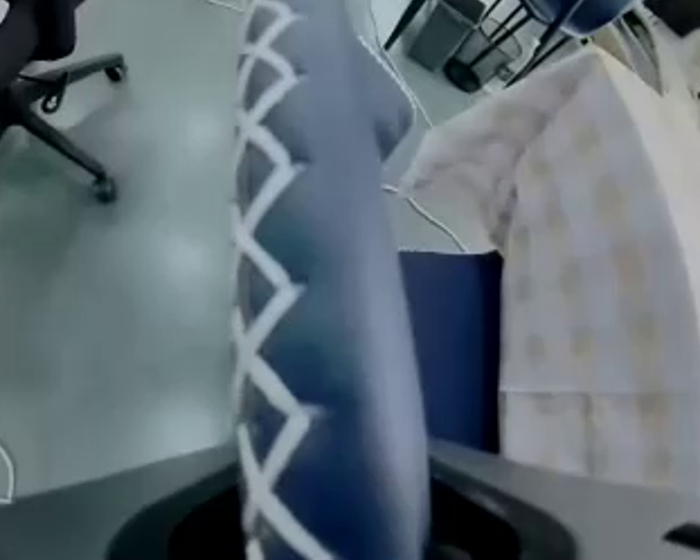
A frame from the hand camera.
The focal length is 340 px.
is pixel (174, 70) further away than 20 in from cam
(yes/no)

yes

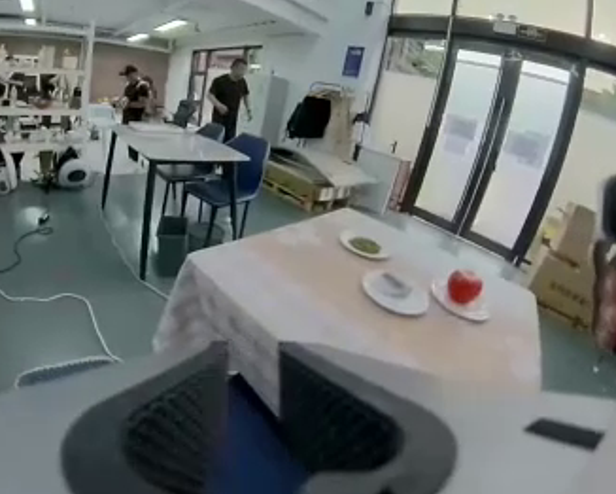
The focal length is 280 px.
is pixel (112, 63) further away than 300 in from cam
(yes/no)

no

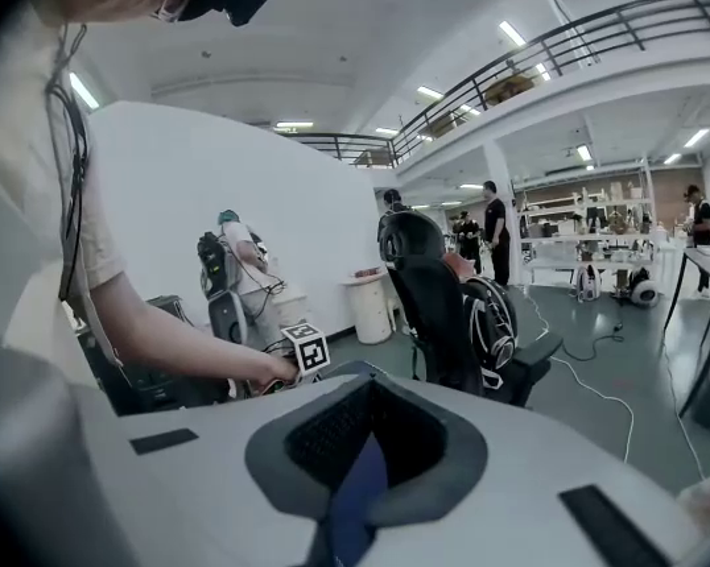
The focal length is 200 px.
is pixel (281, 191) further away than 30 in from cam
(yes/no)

yes

